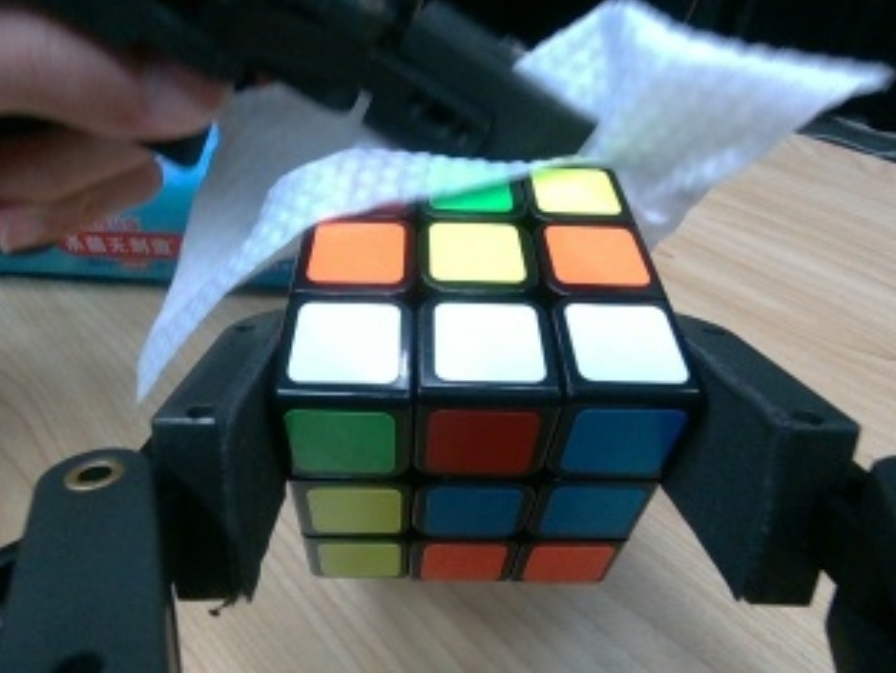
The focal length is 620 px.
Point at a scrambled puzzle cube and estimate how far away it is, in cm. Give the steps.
Pixel: (488, 399)
Edges: (289, 443), (681, 348)
Size in pixels = √((681 − 289)² + (443 − 348)²) = 403 px
Physical size ≈ 5.5 cm
Distance from the camera = focal length × physical size / size in pixels = 620 × 5.5 / 403 = 8.5 cm
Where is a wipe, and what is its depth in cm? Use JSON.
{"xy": [694, 95], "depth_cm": 11.6}
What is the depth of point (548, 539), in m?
0.103
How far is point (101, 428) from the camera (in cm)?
22.3
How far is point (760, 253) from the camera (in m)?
0.301
